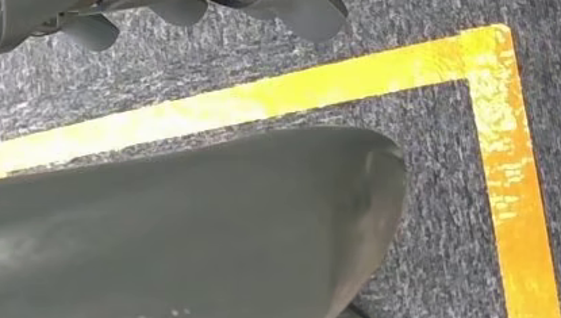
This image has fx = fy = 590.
Of the surface at (452, 46) and the surface at (65, 137), the one sitting further away is the surface at (65, 137).
Of the surface at (417, 83) and the surface at (110, 115), the one sitting further away is the surface at (110, 115).
Of the surface at (127, 45) and the surface at (504, 10), the one sitting further away is the surface at (127, 45).
The distance between the lens and the surface at (549, 72) is 0.63 m.
As the crow flies, the surface at (110, 115) to the surface at (504, 10) is 0.50 m.
The Euclidean distance from the surface at (549, 72) to the surface at (452, 46) measures 0.09 m.
